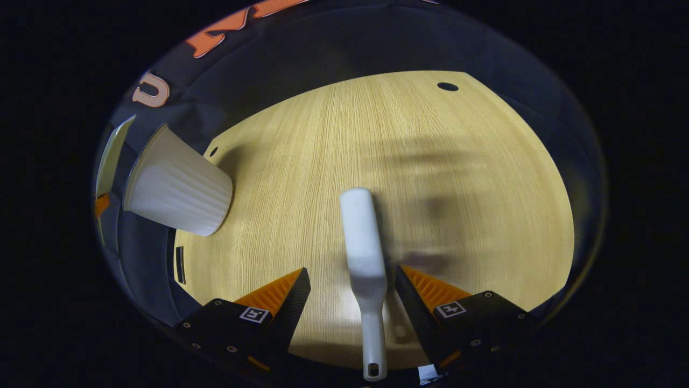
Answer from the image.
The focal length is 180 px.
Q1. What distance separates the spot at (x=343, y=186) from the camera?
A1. It's about 214 mm away.

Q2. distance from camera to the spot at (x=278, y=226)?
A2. The spot at (x=278, y=226) sits about 227 mm away.

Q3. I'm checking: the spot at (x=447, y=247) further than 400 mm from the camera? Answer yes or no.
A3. No

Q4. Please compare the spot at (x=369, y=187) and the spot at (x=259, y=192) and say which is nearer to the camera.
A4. The spot at (x=369, y=187) is nearer the lens.

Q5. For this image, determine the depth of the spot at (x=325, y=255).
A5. It's 191 mm away.

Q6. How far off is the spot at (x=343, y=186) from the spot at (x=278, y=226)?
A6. 104 mm or so.

